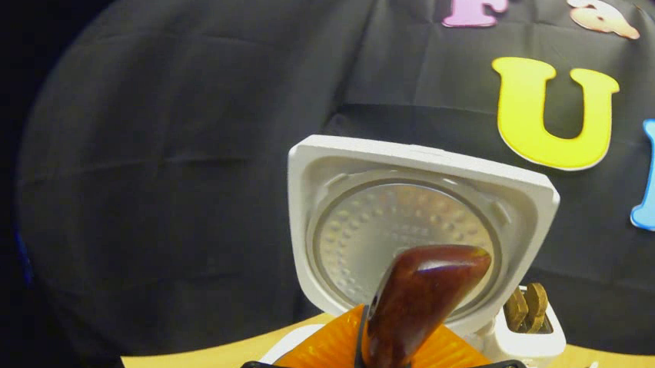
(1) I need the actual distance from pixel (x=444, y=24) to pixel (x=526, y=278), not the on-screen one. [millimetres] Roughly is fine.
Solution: 854 mm
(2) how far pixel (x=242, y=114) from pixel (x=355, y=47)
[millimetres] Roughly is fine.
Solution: 470 mm
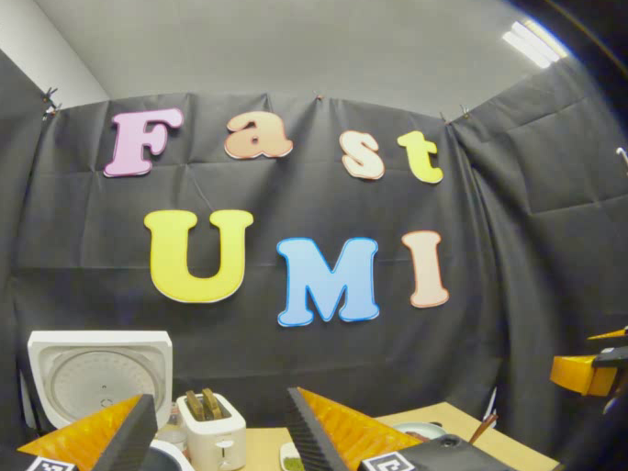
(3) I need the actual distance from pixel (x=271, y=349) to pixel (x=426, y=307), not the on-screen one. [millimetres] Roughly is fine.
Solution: 638 mm
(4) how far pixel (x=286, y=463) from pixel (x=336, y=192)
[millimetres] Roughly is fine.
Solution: 999 mm
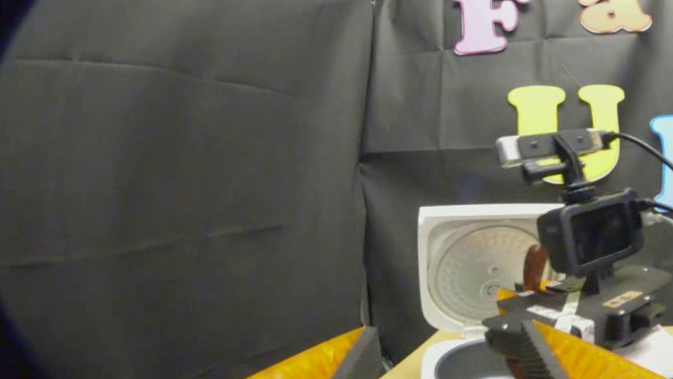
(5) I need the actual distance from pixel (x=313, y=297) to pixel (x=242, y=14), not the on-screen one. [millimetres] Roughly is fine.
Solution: 969 mm
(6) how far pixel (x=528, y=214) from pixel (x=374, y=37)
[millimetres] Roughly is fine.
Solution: 1087 mm
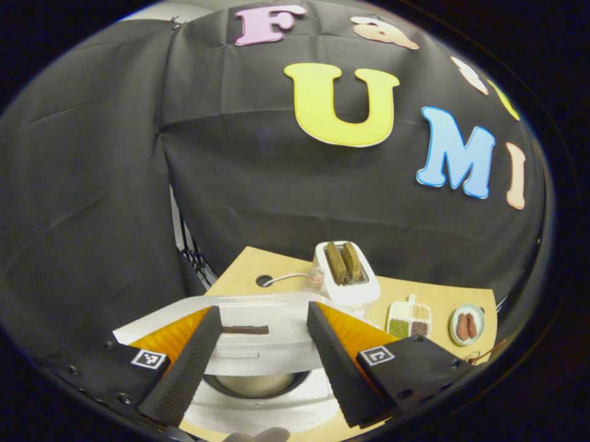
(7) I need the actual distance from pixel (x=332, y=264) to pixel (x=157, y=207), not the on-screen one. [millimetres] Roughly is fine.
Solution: 711 mm
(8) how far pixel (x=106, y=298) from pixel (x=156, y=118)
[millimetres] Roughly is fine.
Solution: 868 mm
